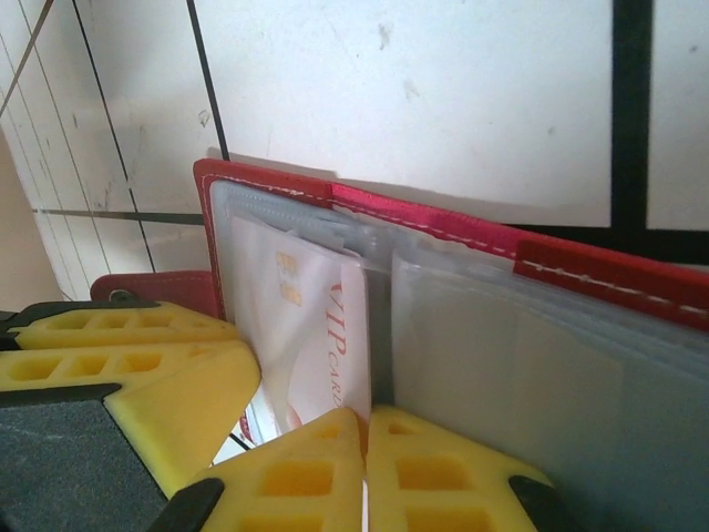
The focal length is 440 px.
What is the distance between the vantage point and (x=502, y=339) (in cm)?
6.6

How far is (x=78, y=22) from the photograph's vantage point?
0.179m

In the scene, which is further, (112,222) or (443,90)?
(112,222)

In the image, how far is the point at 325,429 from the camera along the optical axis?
8.0 centimetres

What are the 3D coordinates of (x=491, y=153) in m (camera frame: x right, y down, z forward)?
(0.020, -0.017, 0.063)

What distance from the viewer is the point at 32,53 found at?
25.6cm

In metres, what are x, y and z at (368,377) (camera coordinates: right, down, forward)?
(0.003, 0.021, 0.084)

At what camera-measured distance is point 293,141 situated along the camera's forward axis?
0.096 metres

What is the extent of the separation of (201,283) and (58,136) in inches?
7.94

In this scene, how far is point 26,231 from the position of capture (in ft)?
1.783

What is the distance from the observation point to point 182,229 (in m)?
0.164

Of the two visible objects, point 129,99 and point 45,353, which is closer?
point 45,353

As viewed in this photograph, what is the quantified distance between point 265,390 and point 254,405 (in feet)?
0.063

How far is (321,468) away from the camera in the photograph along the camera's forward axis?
7.0 cm

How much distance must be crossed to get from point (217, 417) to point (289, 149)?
0.072 meters

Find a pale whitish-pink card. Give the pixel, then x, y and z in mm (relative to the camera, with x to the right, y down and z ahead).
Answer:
(315,321), at (-8, 11, 95)

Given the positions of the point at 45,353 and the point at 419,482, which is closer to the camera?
the point at 419,482
